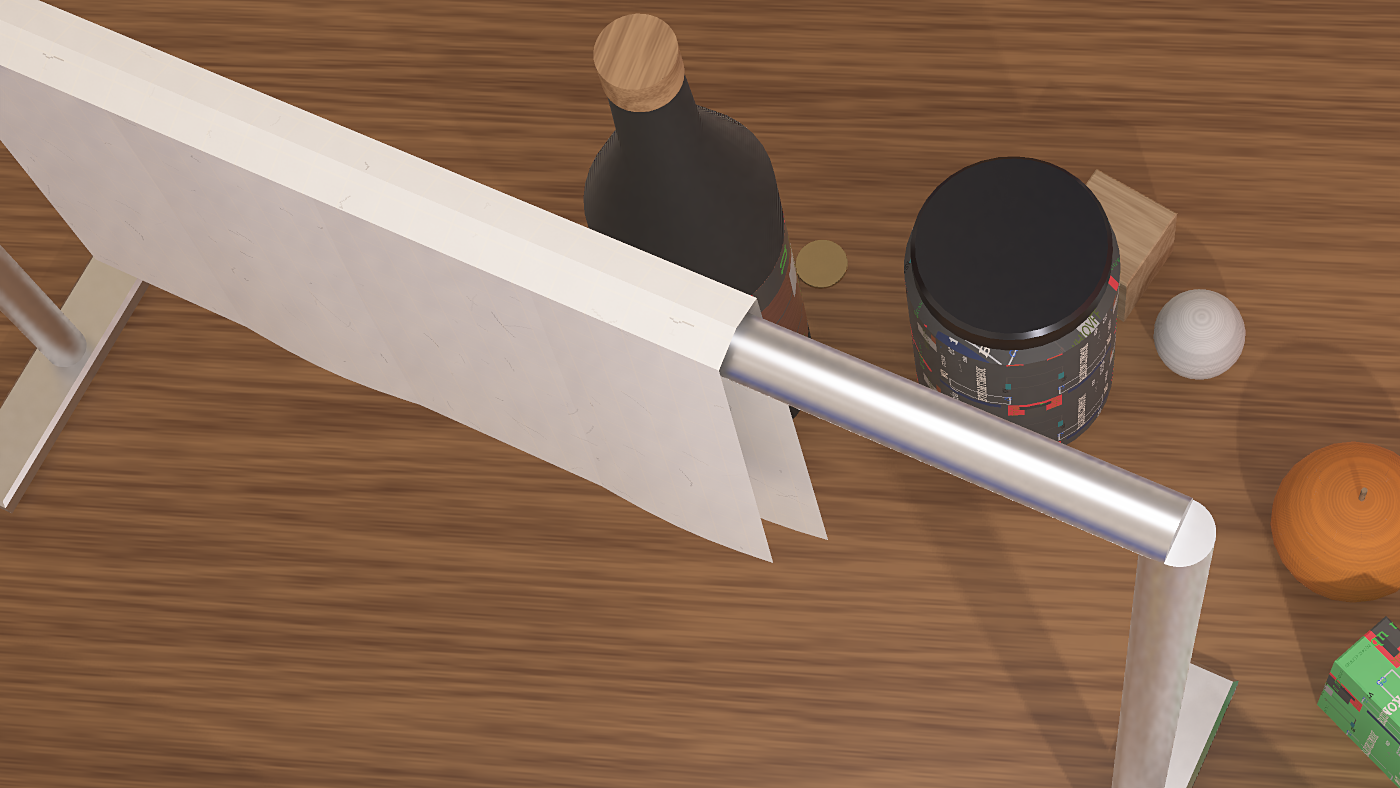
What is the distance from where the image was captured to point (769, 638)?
3.671 ft

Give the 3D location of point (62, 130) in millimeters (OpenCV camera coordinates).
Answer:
(-200, -83, 797)

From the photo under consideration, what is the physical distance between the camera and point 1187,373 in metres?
1.117

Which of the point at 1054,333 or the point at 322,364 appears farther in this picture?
the point at 1054,333

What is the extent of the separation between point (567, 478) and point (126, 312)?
0.231 m

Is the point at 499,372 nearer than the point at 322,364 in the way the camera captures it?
Yes

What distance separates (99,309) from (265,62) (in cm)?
15.1

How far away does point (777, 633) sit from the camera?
44.07 inches

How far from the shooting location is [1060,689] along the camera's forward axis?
1095mm

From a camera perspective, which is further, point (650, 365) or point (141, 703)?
point (141, 703)

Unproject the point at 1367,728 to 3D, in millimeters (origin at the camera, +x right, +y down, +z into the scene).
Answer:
(273, 137, 1039)

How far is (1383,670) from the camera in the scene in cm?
100.8

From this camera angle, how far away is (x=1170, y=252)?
1157 millimetres

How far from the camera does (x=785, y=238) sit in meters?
1.027

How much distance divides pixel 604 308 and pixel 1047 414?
0.411m

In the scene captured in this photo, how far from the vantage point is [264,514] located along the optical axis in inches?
46.07

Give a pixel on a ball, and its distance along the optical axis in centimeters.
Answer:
(1199, 334), 110.4 centimeters

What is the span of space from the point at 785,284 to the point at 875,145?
6.97 inches
